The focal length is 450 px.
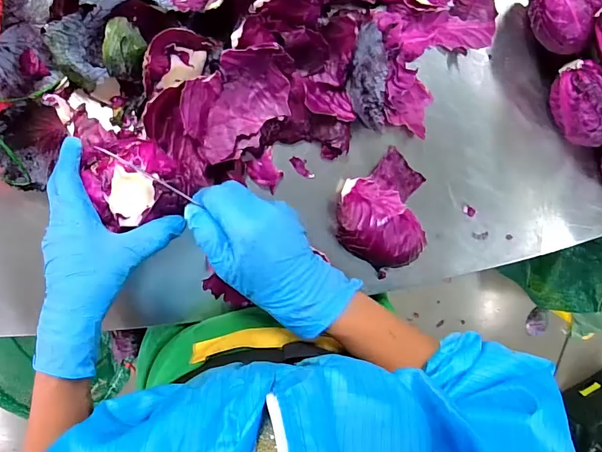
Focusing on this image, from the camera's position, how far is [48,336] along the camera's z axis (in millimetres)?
294

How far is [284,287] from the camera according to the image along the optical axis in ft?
1.118

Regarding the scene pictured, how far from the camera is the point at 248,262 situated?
329mm

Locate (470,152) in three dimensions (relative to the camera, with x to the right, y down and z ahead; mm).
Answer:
(204, -81, 496)

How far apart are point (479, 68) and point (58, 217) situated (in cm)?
48.4

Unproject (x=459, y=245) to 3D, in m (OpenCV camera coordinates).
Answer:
(0.190, 0.023, 0.508)

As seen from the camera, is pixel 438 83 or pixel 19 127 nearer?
pixel 19 127

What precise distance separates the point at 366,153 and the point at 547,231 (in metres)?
0.288

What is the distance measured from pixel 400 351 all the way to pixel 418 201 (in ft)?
0.626

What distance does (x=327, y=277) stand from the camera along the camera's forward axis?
36.1 centimetres

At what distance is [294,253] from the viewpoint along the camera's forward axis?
13.60 inches

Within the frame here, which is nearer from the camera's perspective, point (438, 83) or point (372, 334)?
point (372, 334)

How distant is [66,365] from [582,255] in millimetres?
1087

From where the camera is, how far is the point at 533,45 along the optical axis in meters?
0.492

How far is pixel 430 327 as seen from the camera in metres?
1.408

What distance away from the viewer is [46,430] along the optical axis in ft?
0.978

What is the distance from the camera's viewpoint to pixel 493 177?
509mm

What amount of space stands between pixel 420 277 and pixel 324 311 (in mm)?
203

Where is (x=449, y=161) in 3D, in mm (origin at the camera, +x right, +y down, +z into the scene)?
(175, -69, 492)

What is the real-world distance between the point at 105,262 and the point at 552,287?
114.3 cm
